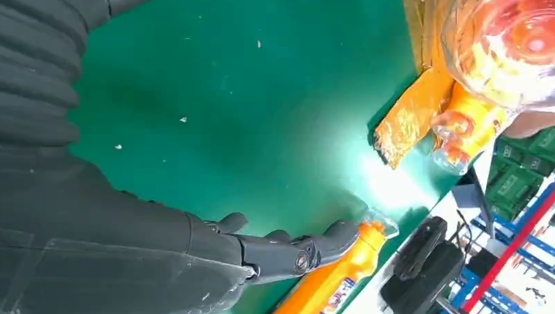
Query: What's the z-distance of the point at (262, 153) from the camera?
Result: 30.8 cm
Query: distance from camera to the point at (226, 36)?
Result: 22.5 cm
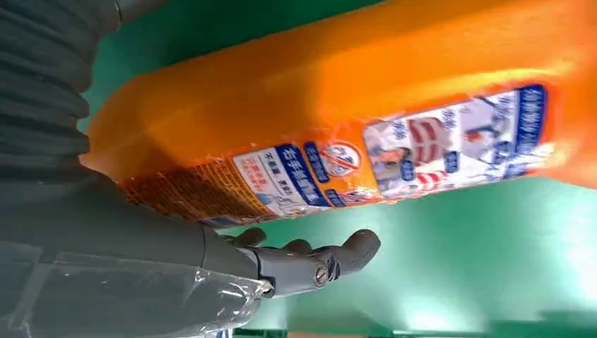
Query: What's the z-distance of the point at (545, 293) from the camera?
Result: 32.8 cm
Query: distance from camera to the point at (226, 29)?
Result: 13.4 cm
